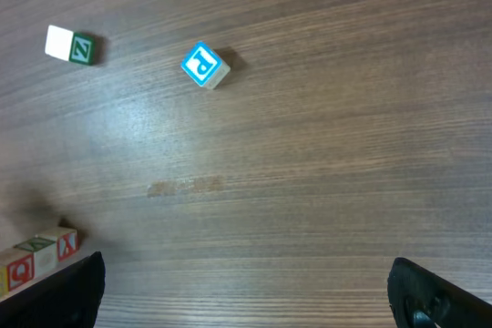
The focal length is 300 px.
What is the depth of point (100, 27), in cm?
31.8
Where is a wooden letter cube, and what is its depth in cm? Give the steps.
Location: (62, 235)
Opposite edges: (53, 229), (74, 253)
Span in the image = sqrt((74 - 53)^2 + (253 - 229)^2) = 32 px
Physical span ≈ 3.8 cm
Distance from the camera = focal length * physical span / span in the image = 300 * 3.8 / 32 = 35.6 cm
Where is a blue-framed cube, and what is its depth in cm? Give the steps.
Location: (206, 67)
Opposite edges: (190, 52), (219, 81)
Span in the image = sqrt((219 - 190)^2 + (81 - 52)^2) = 41 px
Physical span ≈ 3.7 cm
Distance from the camera = focal length * physical span / span in the image = 300 * 3.7 / 41 = 27.1 cm
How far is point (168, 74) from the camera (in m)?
0.31
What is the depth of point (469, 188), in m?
0.26
